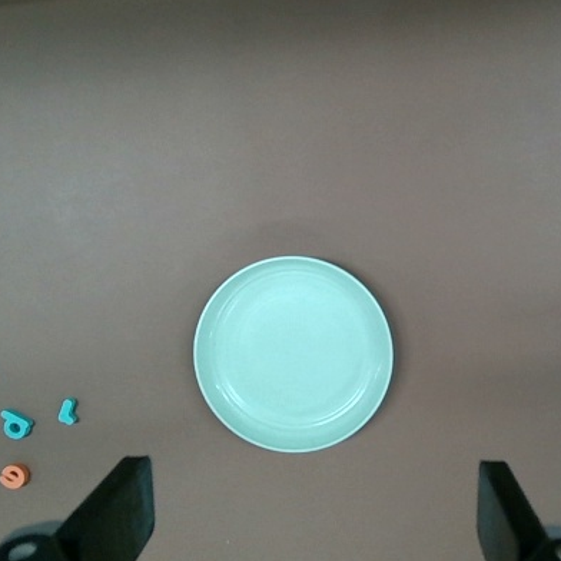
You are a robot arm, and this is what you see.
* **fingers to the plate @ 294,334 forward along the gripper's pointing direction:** 404mm
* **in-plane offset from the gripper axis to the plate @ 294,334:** Left by 50mm and down by 52mm
